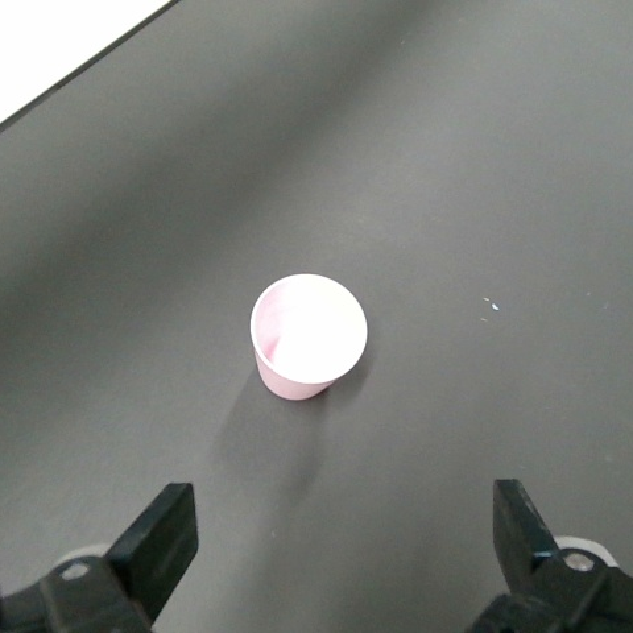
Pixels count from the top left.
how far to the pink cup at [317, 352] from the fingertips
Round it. 0.25 m, roughly.
